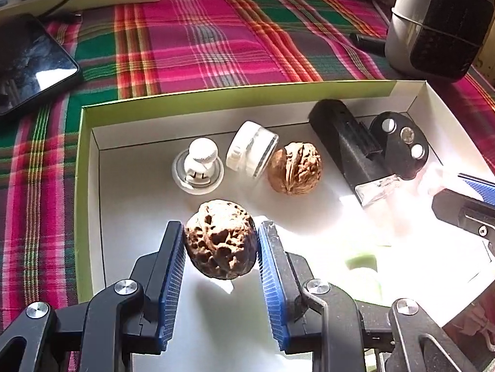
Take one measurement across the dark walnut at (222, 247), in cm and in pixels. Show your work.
Real span ≈ 3.2 cm
Edge pixels: (219, 199), (224, 279)
Span in pixels = √((224 − 219)² + (279 − 199)²) = 80 px
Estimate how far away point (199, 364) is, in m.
0.104
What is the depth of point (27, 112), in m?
0.180
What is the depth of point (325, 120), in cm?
17.4
